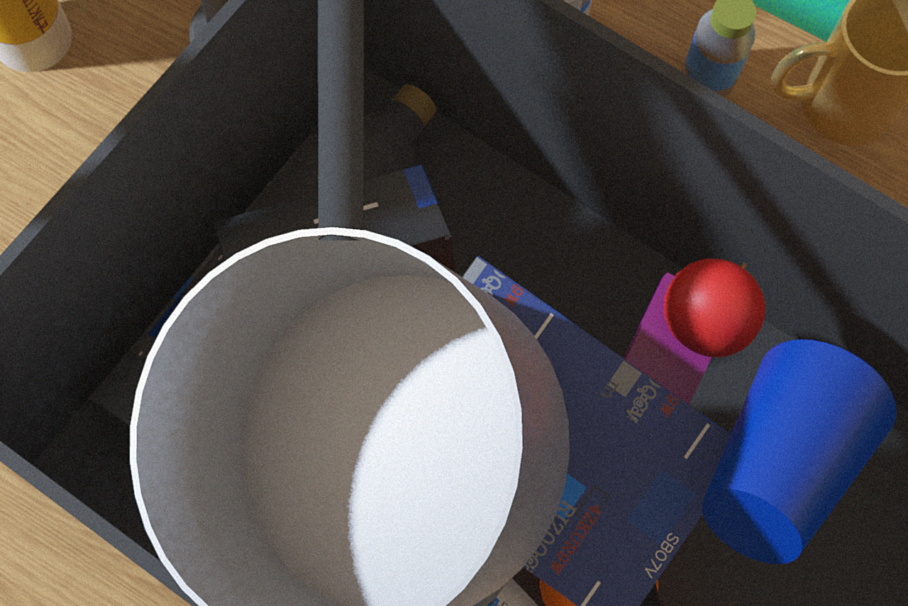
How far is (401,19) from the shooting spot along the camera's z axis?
897 millimetres

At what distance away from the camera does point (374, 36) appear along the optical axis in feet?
3.097

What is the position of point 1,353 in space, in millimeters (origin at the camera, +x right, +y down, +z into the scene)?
(-264, 30, 755)

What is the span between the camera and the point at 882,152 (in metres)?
0.983

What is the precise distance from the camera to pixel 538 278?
3.083 feet

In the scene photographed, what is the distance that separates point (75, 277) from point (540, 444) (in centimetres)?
32.4

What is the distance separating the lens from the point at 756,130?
740mm

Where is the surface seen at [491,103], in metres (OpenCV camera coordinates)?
(0.027, -0.141, 0.917)

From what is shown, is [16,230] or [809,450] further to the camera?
[16,230]

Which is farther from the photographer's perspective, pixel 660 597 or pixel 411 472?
pixel 660 597

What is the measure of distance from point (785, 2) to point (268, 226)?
1306 mm

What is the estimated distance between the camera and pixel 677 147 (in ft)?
2.653

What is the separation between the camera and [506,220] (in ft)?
3.133

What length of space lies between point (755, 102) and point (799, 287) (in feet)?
0.648

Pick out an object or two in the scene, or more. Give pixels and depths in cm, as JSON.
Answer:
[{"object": "bottle", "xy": [721, 45], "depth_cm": 92.9}, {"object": "pot", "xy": [345, 408], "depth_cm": 72.9}]

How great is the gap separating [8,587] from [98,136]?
1.101 feet

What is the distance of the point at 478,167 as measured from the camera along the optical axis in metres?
0.969

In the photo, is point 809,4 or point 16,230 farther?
point 809,4
